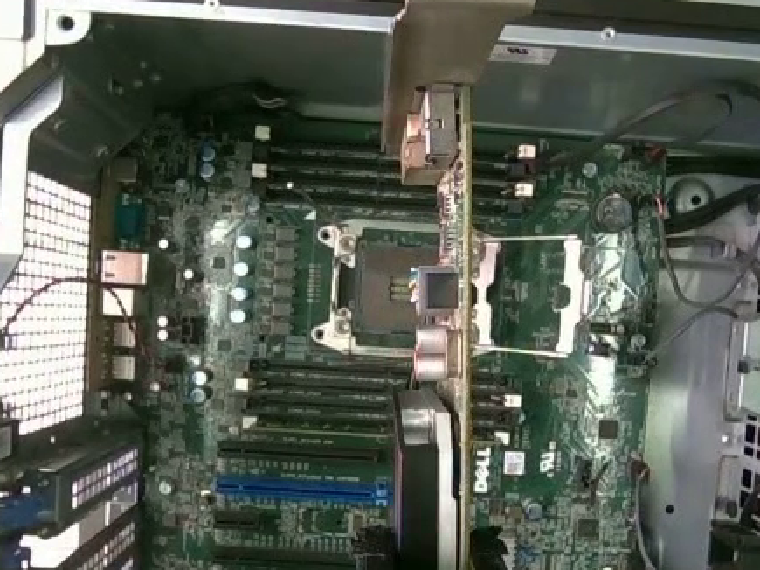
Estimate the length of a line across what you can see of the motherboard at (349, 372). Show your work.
True span ≈ 30.3 cm
Edges: (109, 372), (647, 372)
Span in the image = 647 - 109 = 538 px
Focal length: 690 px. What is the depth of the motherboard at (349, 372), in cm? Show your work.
Distance from the camera = focal length * true span / span in the image = 690 * 30.3 / 538 = 38.9 cm
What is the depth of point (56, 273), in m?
0.316
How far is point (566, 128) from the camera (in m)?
0.375
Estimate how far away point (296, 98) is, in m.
0.362
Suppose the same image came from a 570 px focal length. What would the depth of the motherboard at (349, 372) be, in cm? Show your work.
Distance from the camera = focal length * true span / span in the image = 570 * 30.3 / 538 = 32.1 cm
